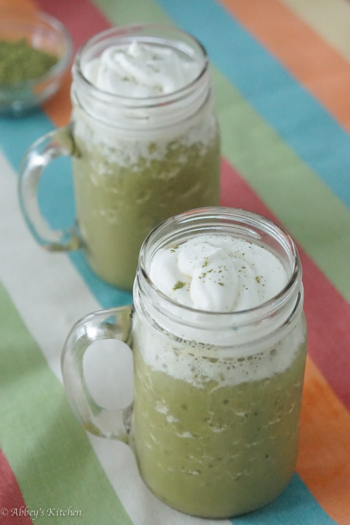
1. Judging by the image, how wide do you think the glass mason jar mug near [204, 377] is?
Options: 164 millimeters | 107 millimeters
107 millimeters
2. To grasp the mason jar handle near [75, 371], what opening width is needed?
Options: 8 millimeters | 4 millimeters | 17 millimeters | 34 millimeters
34 millimeters
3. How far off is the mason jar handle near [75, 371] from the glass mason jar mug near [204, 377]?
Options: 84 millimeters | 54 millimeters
84 millimeters
